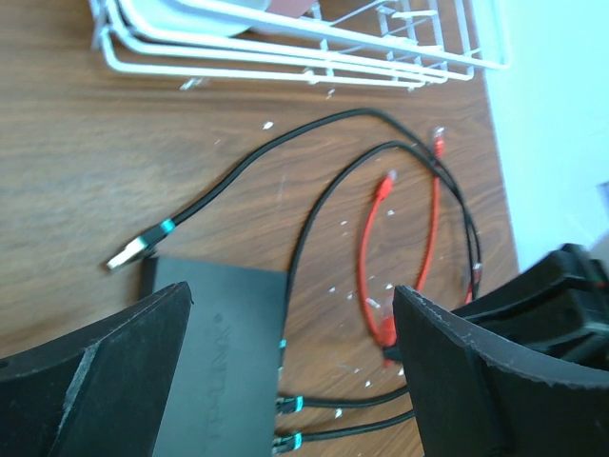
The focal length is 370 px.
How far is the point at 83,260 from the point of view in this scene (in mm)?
215

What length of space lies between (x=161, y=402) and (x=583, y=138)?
2.482 ft

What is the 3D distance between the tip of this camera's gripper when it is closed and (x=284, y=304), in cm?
14.0

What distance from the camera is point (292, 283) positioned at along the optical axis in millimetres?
313

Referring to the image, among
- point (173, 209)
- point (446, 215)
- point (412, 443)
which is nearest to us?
point (173, 209)

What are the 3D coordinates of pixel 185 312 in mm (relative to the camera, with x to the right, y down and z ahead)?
(-49, 31, 143)

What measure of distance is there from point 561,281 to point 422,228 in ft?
0.898

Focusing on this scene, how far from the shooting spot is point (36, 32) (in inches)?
8.24

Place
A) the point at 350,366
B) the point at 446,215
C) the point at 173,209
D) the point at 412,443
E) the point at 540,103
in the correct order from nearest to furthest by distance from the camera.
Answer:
the point at 173,209 < the point at 350,366 < the point at 412,443 < the point at 446,215 < the point at 540,103

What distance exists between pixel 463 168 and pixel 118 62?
494 millimetres

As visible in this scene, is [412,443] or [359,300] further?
[412,443]

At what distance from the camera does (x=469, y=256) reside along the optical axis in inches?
21.32

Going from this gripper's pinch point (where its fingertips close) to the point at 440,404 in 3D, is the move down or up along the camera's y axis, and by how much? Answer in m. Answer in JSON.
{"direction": "down", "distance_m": 0.021}

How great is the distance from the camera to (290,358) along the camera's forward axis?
31.2 cm

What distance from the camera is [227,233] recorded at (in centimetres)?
28.1

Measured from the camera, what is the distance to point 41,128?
206 mm

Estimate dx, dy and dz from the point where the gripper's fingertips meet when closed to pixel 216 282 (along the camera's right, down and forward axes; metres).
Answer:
(-0.054, 0.009, 0.096)

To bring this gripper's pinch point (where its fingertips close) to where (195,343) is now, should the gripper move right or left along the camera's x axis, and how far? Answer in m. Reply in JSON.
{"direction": "left", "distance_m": 0.064}

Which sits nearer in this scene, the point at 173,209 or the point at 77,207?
the point at 77,207

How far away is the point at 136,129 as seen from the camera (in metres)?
0.242

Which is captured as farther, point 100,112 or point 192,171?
point 192,171

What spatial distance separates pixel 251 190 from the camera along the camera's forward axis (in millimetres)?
299

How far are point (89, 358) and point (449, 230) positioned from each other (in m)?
0.503

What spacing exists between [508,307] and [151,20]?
0.880 ft

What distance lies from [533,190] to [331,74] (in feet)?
1.718

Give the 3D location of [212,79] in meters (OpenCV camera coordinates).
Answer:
(-0.076, -0.117, 0.284)

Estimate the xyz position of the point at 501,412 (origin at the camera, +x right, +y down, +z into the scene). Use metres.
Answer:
(0.035, 0.033, 0.067)
